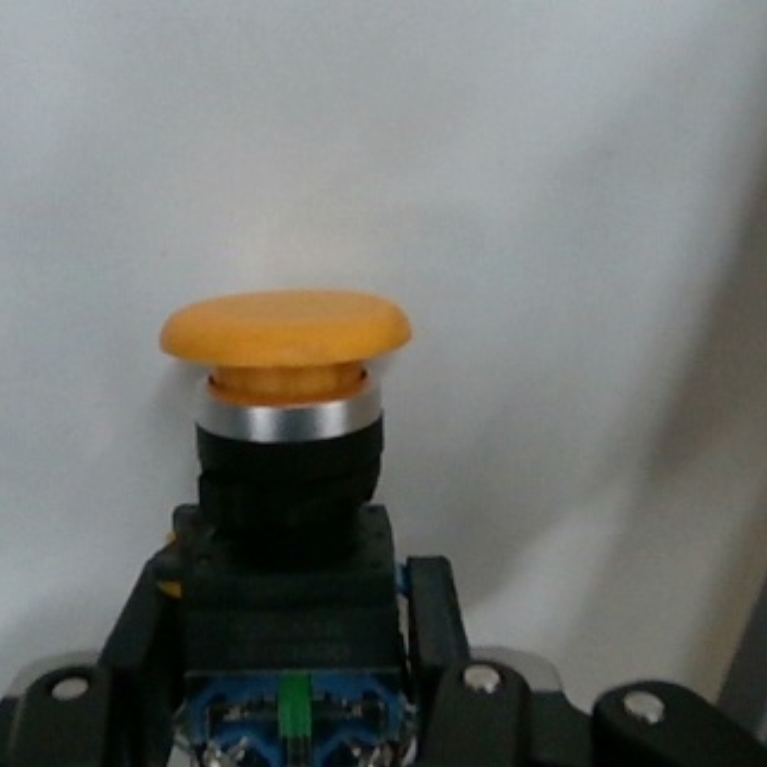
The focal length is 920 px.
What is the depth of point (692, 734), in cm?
10.2
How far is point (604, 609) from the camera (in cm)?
21.3
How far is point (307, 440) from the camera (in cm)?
13.6
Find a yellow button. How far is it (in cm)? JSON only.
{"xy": [281, 347], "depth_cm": 13.5}
